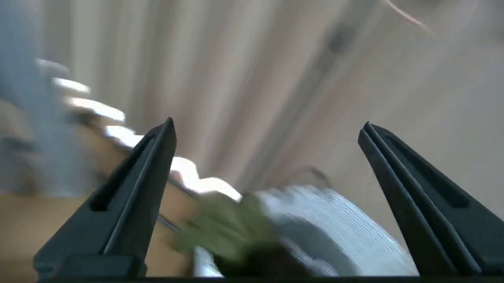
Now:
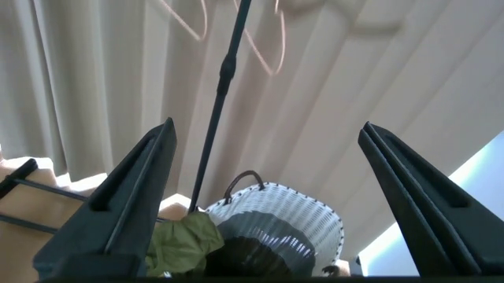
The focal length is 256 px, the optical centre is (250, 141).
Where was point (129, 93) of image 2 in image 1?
[213, 55]
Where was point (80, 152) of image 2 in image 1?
[146, 107]
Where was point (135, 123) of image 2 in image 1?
[207, 90]
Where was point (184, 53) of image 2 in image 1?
[286, 21]
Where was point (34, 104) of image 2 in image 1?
[121, 49]
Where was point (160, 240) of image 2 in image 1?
[209, 209]
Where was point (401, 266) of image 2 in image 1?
out of view
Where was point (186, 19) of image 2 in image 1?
out of view
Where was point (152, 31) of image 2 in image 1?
out of view
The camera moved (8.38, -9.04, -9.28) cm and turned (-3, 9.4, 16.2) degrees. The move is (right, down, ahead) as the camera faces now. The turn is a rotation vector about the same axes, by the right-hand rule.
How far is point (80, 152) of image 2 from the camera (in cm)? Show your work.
Match in image 1: (146, 107)
Lens distortion: small
With the camera's turn undone = (146, 107) rotated by (3, -9.4, -16.2) degrees = (85, 129)
Disparity in y = 129 - 152 = -23 px
Pixels from centre = 129 - 141 = -12 px
Depth = (focal length * move down - pixels from centre * move ahead) / disparity = (256 * (-9.04) - (-12) * (-9.28)) / (-23) = (-2314.24 - 111.36) / (-23) = -2425.6 / (-23) = 105.5 cm
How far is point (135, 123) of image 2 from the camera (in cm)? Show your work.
Match in image 1: (207, 90)
Lens distortion: small
With the camera's turn undone = (207, 90) rotated by (3, -9.4, -16.2) degrees = (146, 94)
Disparity in y = 94 - 123 = -29 px
Pixels from centre = 94 - 141 = -47 px
Depth = (focal length * move down - pixels from centre * move ahead) / disparity = (256 * (-9.04) - (-47) * (-9.28)) / (-29) = (-2314.24 - 436.16) / (-29) = -2750.4 / (-29) = 94.8 cm
